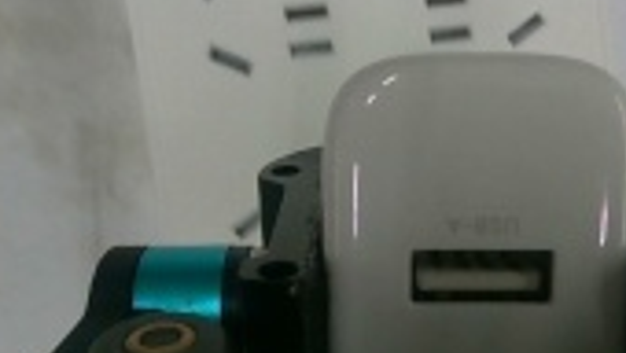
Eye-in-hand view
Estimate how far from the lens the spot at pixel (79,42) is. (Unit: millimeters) 172 millimeters.
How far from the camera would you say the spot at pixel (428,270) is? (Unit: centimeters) 7.7 centimeters.
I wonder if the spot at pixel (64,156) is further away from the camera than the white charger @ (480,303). Yes.
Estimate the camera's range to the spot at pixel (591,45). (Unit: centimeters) 14.8 centimeters.
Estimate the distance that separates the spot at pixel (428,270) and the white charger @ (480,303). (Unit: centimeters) 0.6 centimeters.
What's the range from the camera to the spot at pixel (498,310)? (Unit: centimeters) 7.7 centimeters.
